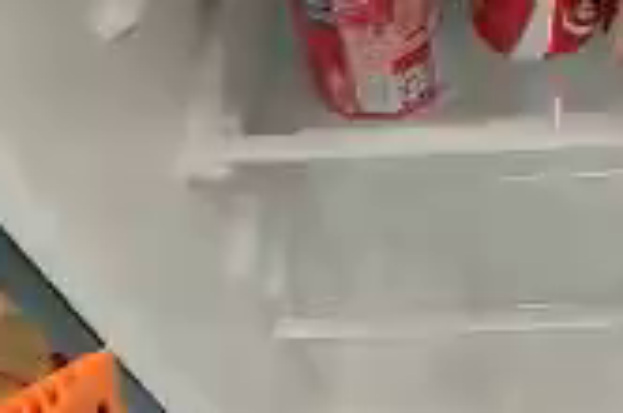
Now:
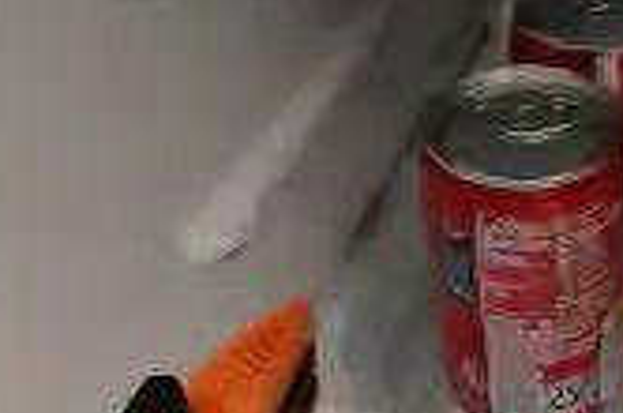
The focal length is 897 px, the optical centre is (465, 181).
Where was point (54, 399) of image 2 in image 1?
[51, 147]
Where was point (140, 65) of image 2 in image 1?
out of view
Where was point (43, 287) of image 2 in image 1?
[23, 63]
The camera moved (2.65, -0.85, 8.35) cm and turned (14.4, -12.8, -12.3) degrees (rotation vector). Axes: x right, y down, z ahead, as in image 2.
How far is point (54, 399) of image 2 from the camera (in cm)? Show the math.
In image 1: (51, 147)
Lens distortion: small
With the camera's turn undone = (51, 147) rotated by (-14.4, 12.8, 12.3) degrees = (263, 306)
Disparity in x = 263 − 54 = 209 px
Pixels from centre = 263 − 465 = -202 px
Depth = (focal length × move right − pixels from centre × move ahead) / disparity = (897 × 2.65 − (-202) × 8.35) / 209 = (2377.05 − (-1686.7)) / 209 = 4063.75 / 209 = 19.4 cm
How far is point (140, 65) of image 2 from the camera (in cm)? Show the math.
In image 1: out of view, so can't triangulate
Estimated depth ≈ 20.5 cm
